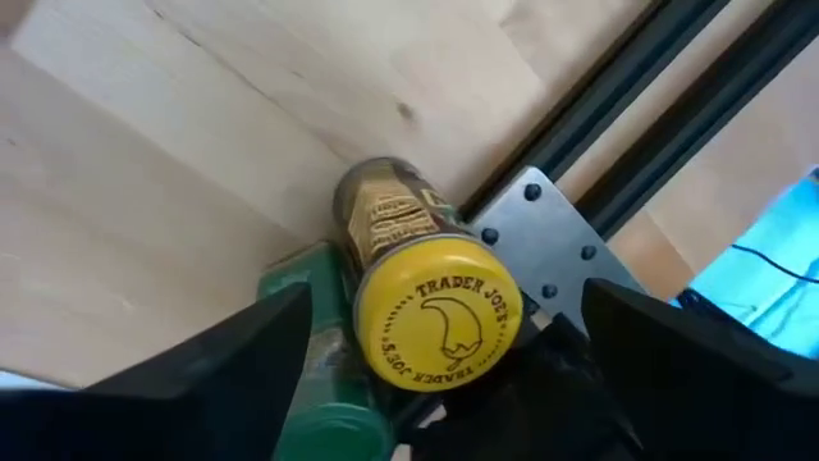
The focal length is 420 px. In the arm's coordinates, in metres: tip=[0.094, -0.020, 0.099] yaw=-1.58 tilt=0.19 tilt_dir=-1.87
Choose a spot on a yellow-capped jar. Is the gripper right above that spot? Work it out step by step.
Yellow-capped jar: pixel (433, 319)
Spot straight below the gripper: (387, 177)
Error right in the image ~ -0.001 m
Error up in the image ~ -0.012 m
Image right, in the arm's axes = (cos(yaw), sin(yaw)) = (cos(-1.58), sin(-1.58)) = (-0.009, -1.000)
Image up, in the arm's axes = (-sin(yaw), cos(yaw)) = (1.000, -0.009)
Move = error right * image right + error up * image up = -0.001 * (-0.009, -1.000) + (-0.012) * (1.000, -0.009) = (-0.012, 0.001) m
Goal = tip + move = (0.094, -0.020) + (-0.012, 0.001) = (0.082, -0.019) m
Length of the move = sqrt((-0.012)**2 + 0.001**2) = 0.012 m
Lined up (within 0.02 m)? 0.012 < 0.02, so yes
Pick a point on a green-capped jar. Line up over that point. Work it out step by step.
Green-capped jar: pixel (325, 352)
Spot straight below the gripper: (387, 177)
Error right in the image ~ -0.034 m
Error up in the image ~ -0.036 m
Image right, in the arm's axes = (cos(yaw), sin(yaw)) = (cos(-1.58), sin(-1.58)) = (-0.009, -1.000)
Image up, in the arm's axes = (-sin(yaw), cos(yaw)) = (1.000, -0.009)
Move = error right * image right + error up * image up = -0.034 * (-0.009, -1.000) + (-0.036) * (1.000, -0.009) = (-0.036, 0.034) m
Goal = tip + move = (0.094, -0.020) + (-0.036, 0.034) = (0.058, 0.014) m
Length of the move = sqrt((-0.036)**2 + 0.034**2) = 0.050 m
Lined up already (within 0.02 m)? 0.050 >= 0.02, so no
